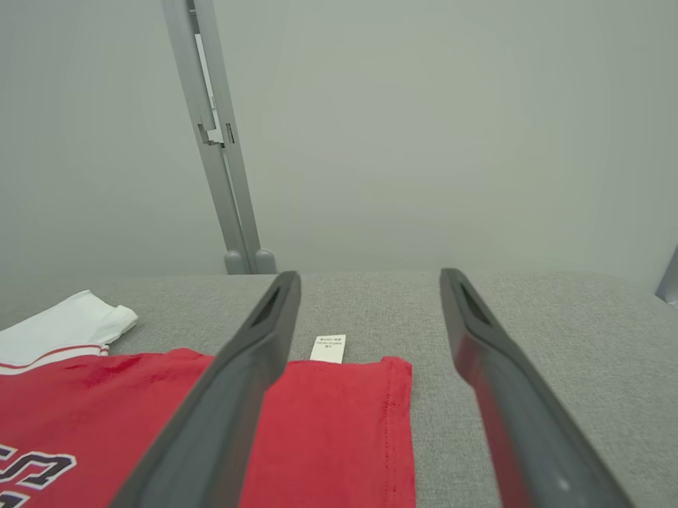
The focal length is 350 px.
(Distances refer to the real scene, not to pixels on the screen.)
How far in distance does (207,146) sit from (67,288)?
1.119ft

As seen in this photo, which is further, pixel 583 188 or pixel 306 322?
pixel 583 188

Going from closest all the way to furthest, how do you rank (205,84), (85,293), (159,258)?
(85,293) → (205,84) → (159,258)

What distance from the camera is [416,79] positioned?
584 millimetres

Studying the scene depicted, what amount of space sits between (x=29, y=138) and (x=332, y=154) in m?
0.580

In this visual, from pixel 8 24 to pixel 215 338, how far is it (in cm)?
69.0

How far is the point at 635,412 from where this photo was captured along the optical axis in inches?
9.27

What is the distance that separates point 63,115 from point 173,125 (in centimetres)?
20.3

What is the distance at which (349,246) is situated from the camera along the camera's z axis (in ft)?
2.454

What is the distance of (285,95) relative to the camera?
2.002ft

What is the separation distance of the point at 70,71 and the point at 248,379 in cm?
77.8

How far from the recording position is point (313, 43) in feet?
1.869

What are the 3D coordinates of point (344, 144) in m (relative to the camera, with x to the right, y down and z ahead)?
(0.011, -0.203, 0.644)

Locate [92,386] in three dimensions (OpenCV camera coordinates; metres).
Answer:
(-0.192, 0.104, 0.279)

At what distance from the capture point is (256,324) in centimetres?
8.9

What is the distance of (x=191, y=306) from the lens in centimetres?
38.4

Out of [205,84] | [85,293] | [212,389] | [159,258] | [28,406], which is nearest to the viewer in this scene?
[212,389]

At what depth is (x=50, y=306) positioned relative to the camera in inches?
15.90

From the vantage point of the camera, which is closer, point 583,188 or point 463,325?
point 463,325

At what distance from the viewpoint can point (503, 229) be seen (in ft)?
2.320

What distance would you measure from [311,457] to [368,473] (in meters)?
0.037

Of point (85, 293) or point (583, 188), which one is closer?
point (85, 293)

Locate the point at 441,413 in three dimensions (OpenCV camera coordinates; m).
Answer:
(0.073, 0.114, 0.244)
